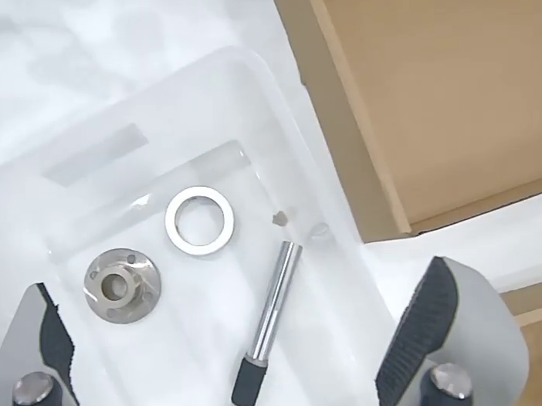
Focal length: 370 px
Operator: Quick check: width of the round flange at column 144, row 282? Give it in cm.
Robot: 5.4 centimetres.
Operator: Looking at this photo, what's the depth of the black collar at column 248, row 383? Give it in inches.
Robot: 10.4 inches.
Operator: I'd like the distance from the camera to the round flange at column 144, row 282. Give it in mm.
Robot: 268 millimetres.
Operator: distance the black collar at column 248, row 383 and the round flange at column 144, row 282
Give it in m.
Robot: 0.104 metres.
